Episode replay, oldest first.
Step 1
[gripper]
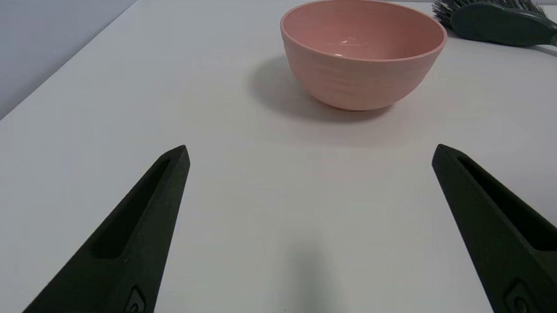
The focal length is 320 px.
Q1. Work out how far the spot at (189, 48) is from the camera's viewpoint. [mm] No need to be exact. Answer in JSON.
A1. {"value_mm": 440}

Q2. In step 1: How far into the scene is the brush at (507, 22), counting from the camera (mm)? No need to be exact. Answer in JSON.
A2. {"value_mm": 420}

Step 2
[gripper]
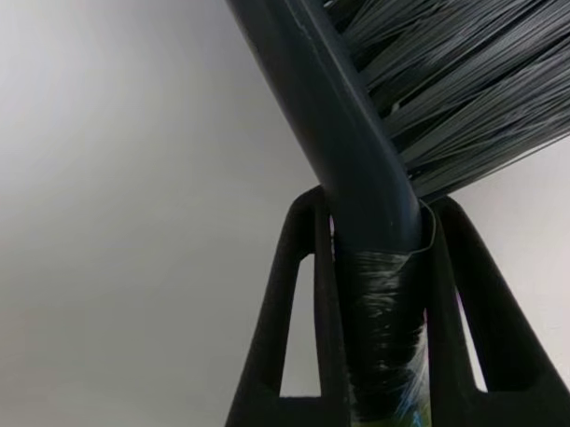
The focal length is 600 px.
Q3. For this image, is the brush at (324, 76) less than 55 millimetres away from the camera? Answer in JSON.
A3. {"value": false}

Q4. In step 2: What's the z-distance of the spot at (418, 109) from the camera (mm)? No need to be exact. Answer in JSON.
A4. {"value_mm": 129}

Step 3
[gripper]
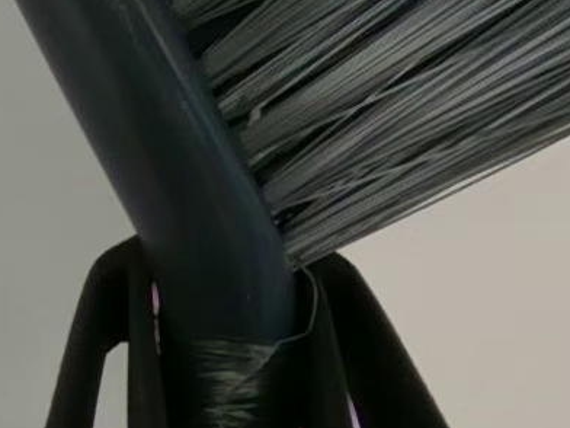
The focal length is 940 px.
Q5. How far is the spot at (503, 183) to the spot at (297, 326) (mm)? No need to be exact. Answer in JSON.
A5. {"value_mm": 162}

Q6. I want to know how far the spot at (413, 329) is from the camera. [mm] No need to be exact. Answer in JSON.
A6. {"value_mm": 265}

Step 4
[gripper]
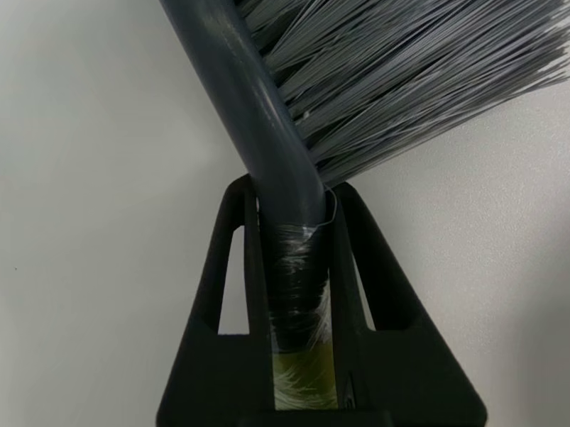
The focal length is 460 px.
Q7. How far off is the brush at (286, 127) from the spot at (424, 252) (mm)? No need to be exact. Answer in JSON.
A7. {"value_mm": 61}

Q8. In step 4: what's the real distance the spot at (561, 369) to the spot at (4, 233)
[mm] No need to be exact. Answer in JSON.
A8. {"value_mm": 196}

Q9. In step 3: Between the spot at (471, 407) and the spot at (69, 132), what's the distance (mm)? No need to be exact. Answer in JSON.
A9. {"value_mm": 145}

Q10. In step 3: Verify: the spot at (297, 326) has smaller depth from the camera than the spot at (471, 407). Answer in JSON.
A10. {"value": true}

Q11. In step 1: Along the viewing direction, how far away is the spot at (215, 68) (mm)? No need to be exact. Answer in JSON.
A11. {"value_mm": 396}

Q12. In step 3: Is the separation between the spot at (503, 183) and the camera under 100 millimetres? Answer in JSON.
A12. {"value": false}

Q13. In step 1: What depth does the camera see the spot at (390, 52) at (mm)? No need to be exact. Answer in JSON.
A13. {"value_mm": 351}

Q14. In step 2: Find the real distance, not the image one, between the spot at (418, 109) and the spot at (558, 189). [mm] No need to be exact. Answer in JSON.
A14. {"value_mm": 89}

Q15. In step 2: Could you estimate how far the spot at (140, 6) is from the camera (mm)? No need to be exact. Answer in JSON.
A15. {"value_mm": 223}

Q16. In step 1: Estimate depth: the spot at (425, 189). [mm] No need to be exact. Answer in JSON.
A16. {"value_mm": 241}

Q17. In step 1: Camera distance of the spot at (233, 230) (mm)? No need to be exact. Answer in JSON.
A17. {"value_mm": 217}

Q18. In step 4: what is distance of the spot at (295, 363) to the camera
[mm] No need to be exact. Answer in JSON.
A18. {"value_mm": 114}

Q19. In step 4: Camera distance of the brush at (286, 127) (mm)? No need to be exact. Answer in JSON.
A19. {"value_mm": 105}

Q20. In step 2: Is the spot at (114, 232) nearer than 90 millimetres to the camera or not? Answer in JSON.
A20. {"value": false}

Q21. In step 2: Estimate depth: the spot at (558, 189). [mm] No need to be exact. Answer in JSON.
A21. {"value_mm": 192}

